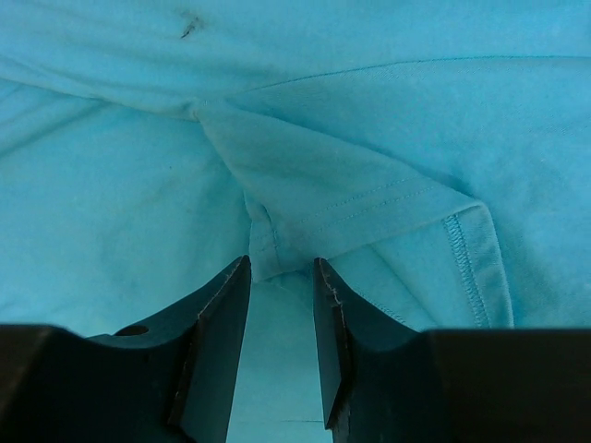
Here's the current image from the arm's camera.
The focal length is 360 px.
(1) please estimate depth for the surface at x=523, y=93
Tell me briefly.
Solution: In this image, the depth of the surface at x=523, y=93 is roughly 14.0 centimeters.
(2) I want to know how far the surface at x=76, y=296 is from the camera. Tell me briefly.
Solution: The distance from the camera to the surface at x=76, y=296 is 18.5 centimeters.
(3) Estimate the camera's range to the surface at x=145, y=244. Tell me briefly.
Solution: Along the camera's viewing axis, the surface at x=145, y=244 is 17.2 centimeters out.
